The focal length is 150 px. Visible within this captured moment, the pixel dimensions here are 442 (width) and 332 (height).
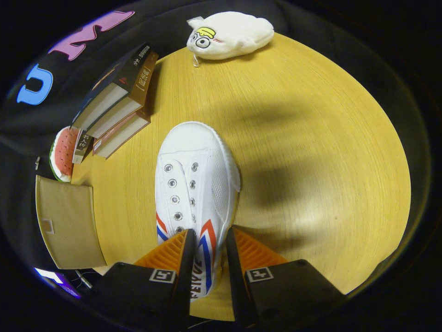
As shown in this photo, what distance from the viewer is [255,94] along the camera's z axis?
18.9cm

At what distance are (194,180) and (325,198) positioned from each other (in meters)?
0.135

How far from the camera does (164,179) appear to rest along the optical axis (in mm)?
144

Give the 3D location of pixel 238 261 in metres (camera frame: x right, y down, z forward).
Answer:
(0.013, 0.071, 0.080)

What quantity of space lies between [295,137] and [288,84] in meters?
0.100

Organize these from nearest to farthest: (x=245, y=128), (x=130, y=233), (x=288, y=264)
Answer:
(x=288, y=264) → (x=245, y=128) → (x=130, y=233)

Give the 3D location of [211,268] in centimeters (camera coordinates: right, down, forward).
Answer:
(-0.8, 10.9, 11.1)

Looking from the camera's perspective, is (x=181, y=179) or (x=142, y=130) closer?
(x=181, y=179)

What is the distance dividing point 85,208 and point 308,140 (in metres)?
0.476

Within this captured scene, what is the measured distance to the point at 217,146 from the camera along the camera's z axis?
0.457ft

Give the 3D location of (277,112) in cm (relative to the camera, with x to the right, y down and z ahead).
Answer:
(7.2, -7.8, 17.0)

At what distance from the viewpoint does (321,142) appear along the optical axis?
141 millimetres

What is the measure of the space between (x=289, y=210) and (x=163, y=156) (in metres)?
0.148

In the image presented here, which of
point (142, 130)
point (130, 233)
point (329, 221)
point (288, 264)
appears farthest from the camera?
point (142, 130)

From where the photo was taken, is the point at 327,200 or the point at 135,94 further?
the point at 135,94

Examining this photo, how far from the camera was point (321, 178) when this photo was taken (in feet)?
0.437

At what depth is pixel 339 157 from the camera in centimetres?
12.9

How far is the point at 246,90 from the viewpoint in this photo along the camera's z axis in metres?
0.196

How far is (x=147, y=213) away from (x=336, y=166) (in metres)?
0.264

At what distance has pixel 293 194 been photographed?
142 millimetres

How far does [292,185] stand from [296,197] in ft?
0.049

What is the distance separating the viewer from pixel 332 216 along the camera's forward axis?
0.386 feet

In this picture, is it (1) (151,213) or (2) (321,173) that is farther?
(1) (151,213)
